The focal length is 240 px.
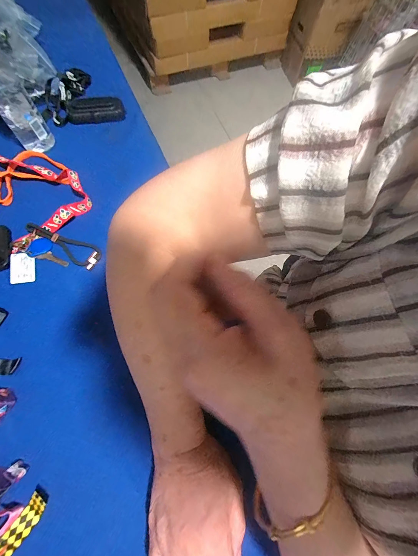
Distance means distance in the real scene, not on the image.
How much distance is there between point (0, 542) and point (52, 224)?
1.273 ft

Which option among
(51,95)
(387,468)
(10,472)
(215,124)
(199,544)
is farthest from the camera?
(215,124)

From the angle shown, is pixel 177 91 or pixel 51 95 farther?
pixel 177 91

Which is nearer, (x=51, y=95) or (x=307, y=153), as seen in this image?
(x=307, y=153)

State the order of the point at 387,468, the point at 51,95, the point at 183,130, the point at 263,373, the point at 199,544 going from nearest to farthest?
the point at 263,373 < the point at 387,468 < the point at 199,544 < the point at 51,95 < the point at 183,130

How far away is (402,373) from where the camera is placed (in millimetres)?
146

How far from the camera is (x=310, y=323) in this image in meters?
0.18

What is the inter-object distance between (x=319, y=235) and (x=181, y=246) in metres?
0.10

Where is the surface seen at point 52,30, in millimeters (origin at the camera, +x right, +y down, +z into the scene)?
(-360, -570, 563)

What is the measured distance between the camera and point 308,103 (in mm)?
125

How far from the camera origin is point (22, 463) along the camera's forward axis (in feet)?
0.92

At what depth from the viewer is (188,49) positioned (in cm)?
157.9

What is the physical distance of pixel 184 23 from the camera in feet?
4.82

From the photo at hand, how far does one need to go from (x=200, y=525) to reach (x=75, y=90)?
741 millimetres

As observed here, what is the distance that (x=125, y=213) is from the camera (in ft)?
0.65

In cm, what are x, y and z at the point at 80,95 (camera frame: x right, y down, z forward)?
(-27.4, -39.0, 52.3)

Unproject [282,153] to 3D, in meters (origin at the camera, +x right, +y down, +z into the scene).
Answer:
(0.039, -0.066, 0.130)

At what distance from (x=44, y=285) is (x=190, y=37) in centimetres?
192.1

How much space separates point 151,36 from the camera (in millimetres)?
1443

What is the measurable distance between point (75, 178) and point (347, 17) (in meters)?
2.18

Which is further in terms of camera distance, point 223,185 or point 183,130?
point 183,130

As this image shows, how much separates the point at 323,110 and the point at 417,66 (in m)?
0.04

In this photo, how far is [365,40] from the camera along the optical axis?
1561 mm
